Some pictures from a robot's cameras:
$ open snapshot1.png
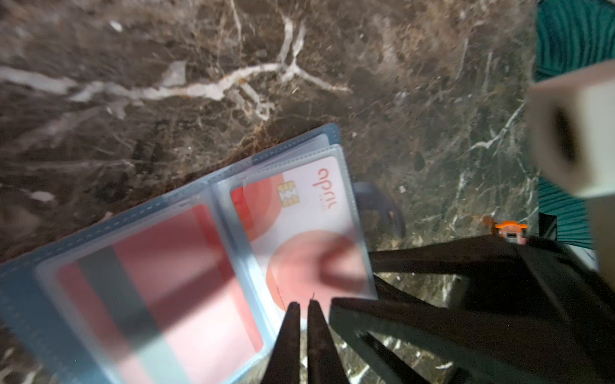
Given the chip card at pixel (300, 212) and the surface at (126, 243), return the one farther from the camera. chip card at pixel (300, 212)
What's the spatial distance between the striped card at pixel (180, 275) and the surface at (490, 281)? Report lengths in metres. 0.143
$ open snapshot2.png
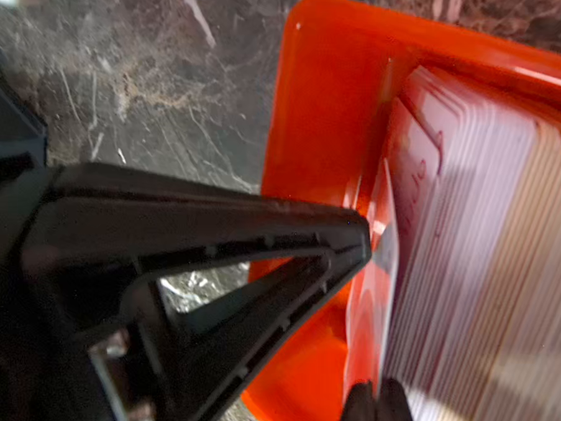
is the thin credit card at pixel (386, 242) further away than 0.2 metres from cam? No.
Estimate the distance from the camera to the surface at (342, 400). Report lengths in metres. 0.157
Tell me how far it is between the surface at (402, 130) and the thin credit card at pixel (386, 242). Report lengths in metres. 0.029
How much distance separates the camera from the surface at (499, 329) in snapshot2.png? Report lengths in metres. 0.083
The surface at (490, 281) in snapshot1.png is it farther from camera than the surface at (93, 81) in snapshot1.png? Yes.
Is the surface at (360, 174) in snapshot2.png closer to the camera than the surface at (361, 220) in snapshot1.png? Yes.
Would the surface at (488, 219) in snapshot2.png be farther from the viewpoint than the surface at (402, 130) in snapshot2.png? No.
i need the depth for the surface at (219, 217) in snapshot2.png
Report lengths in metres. 0.109
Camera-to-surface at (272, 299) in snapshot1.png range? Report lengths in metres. 0.129
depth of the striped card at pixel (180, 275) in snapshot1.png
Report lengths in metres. 0.101
